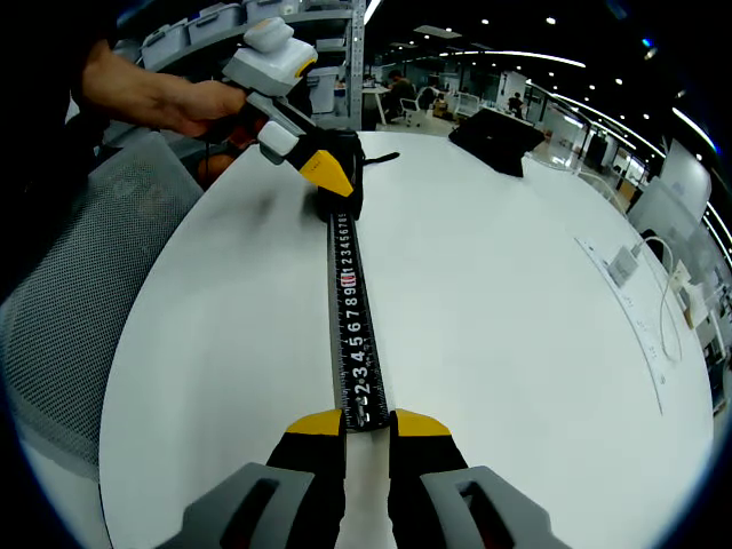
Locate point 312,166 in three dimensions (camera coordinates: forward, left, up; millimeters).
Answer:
(186, 49, 108)

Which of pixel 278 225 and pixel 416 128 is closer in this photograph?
pixel 278 225

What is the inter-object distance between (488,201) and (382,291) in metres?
0.238

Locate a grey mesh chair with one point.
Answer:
[104, 263]

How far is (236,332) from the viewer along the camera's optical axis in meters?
0.159

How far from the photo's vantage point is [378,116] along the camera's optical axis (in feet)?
10.406

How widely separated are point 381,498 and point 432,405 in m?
0.066

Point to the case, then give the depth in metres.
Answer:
[356,197], 0.224 metres

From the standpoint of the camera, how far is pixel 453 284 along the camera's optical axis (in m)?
0.198

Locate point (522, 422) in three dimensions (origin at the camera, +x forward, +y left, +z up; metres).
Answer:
(0.123, -0.104, -0.089)

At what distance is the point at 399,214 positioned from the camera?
261mm

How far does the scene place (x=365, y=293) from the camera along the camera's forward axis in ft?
0.554

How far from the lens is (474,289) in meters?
0.195

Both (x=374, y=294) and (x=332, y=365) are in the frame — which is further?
(x=374, y=294)

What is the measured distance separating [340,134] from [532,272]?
0.797 ft

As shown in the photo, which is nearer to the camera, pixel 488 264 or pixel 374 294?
pixel 374 294

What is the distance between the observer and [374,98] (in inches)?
115.40

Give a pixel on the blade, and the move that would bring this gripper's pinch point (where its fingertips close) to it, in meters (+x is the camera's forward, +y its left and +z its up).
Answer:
(349, 315), offset (0.028, 0.016, 0.047)

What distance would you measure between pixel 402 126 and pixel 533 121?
293.2cm

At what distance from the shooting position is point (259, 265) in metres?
0.202
